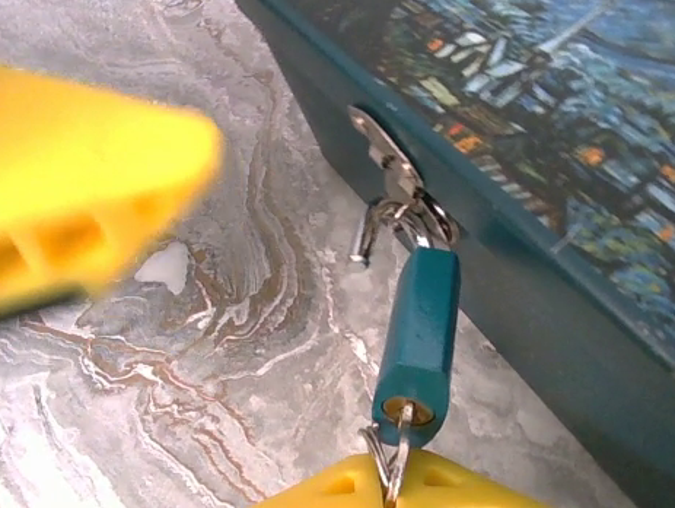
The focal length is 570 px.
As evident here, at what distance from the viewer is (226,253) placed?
18.8cm

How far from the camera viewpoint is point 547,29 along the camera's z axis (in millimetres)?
96

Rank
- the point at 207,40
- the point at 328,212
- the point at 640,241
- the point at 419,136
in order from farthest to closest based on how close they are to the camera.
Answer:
the point at 207,40
the point at 328,212
the point at 419,136
the point at 640,241

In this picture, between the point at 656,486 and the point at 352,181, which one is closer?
the point at 656,486

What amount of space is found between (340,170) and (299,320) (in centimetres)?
5.1

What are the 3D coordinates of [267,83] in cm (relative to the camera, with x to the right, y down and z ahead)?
(-2.7, -6.7, 23.0)

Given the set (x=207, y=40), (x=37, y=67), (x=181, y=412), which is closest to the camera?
(x=181, y=412)

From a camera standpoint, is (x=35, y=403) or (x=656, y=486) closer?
(x=656, y=486)

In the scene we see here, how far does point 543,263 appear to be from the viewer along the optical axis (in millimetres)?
80

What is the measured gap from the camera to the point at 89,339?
0.611 feet

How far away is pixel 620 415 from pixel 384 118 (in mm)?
65

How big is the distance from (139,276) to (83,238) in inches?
4.35

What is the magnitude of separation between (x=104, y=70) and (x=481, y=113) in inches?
9.19

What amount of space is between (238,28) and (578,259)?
8.79 inches

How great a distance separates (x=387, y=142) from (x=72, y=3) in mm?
291

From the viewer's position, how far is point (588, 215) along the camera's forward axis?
0.254 ft

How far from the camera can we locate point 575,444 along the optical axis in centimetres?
12.3

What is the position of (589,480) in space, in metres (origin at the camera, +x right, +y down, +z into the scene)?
(0.055, 0.049, 0.118)

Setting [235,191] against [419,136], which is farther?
[235,191]

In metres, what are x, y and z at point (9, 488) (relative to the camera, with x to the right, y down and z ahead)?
(-0.092, 0.066, 0.165)

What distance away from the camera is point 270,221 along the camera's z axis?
189mm

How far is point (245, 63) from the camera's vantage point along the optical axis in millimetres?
243

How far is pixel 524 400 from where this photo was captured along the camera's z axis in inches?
5.18
